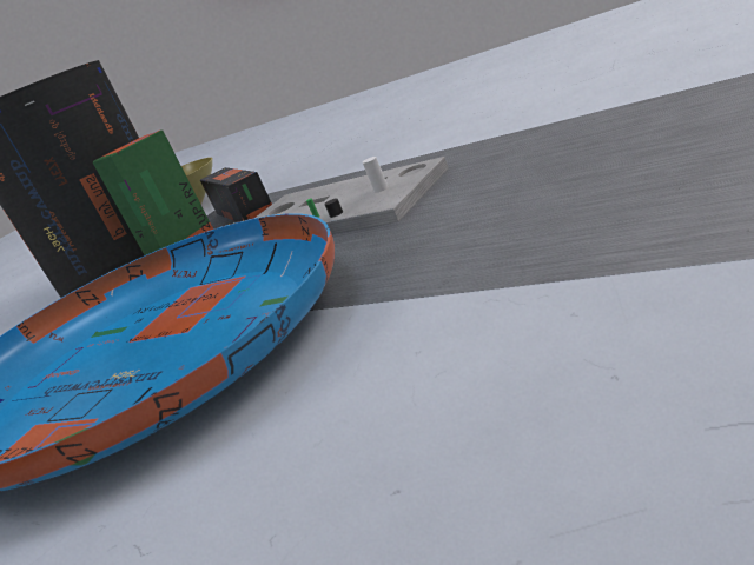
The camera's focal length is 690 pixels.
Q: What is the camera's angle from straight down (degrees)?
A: 68°
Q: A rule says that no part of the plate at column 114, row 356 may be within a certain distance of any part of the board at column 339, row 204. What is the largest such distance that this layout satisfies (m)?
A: 0.023 m
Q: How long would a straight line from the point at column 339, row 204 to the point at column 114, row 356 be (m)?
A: 0.183 m
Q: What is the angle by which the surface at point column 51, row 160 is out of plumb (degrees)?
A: 0°
